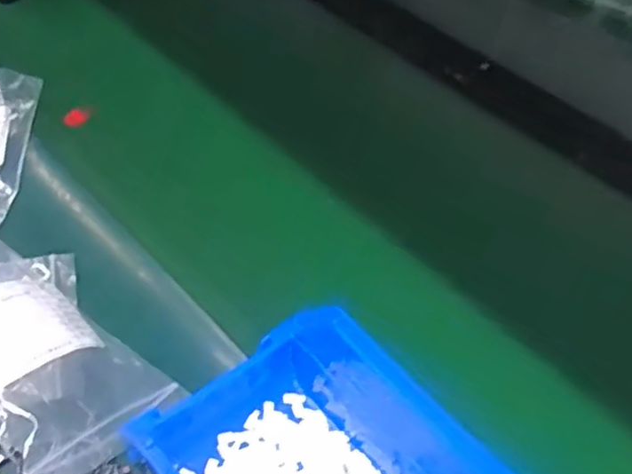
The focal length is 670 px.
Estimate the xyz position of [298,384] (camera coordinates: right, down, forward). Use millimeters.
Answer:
(-9, 77, 339)

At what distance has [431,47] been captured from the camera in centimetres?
58.5

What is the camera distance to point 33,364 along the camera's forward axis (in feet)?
0.981

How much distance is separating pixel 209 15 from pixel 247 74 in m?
0.082

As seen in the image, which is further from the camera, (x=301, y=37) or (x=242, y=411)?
(x=301, y=37)

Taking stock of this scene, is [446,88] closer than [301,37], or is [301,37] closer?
[446,88]

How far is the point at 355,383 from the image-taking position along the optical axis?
1.114 ft

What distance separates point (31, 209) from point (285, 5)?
0.519 meters

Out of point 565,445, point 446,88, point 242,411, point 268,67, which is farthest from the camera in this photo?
point 268,67

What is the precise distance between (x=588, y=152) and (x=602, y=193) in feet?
0.106

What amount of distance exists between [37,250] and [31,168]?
3.01 inches

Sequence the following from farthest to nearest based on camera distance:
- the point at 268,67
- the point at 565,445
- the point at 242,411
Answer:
the point at 268,67 → the point at 565,445 → the point at 242,411

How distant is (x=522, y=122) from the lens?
1.818ft

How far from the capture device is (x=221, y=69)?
81.9 cm

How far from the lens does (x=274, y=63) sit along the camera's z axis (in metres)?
0.857

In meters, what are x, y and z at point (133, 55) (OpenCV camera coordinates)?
(-0.156, -0.152, 0.575)

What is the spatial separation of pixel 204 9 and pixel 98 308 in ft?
1.668

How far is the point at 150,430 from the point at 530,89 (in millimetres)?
411

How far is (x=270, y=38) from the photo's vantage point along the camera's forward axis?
0.845m

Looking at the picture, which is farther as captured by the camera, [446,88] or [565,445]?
[446,88]

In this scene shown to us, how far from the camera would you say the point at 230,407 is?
1.045ft

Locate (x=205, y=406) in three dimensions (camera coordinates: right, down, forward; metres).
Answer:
(-0.053, 0.082, 0.309)

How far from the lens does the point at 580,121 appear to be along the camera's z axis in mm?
542
